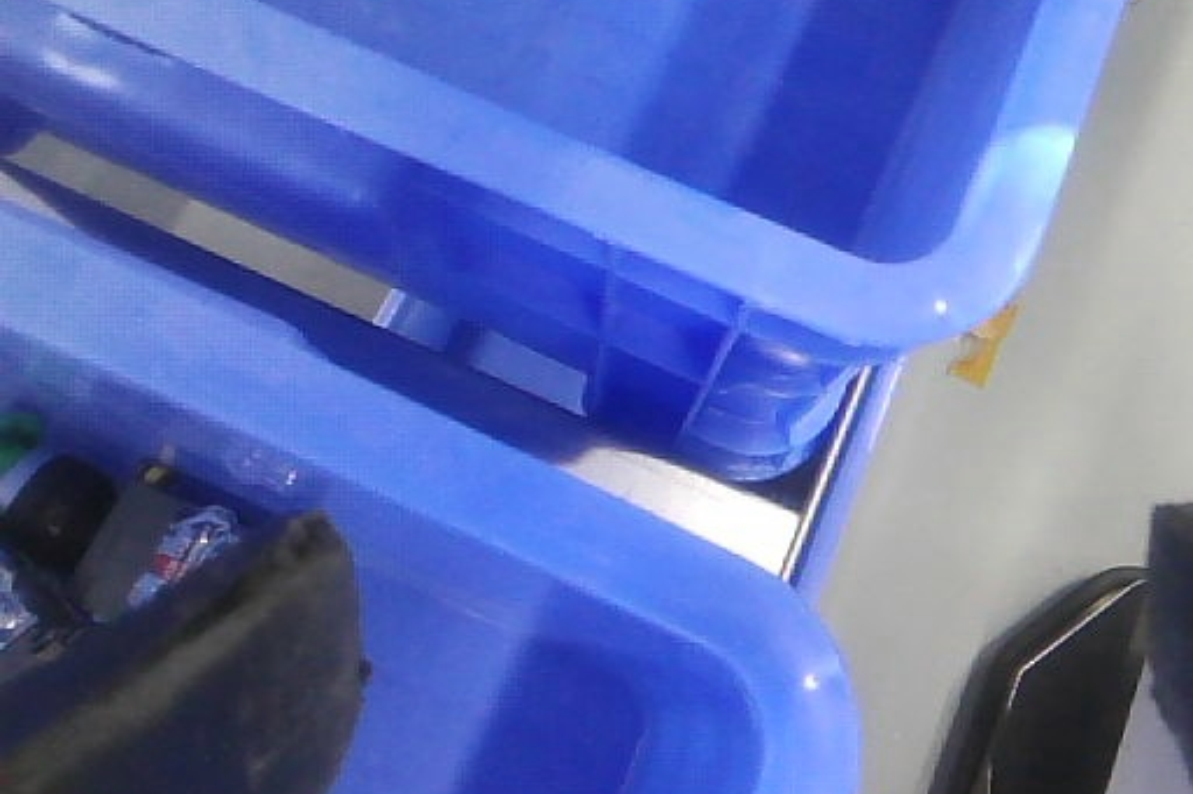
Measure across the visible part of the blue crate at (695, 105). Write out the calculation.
Physical span ≈ 20.5 cm
Edges: (94, 146), (1070, 146)
Span in the image = 1070 - 94 = 976 px
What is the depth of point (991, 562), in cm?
103.9
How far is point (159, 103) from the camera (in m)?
0.216
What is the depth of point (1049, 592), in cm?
103.2
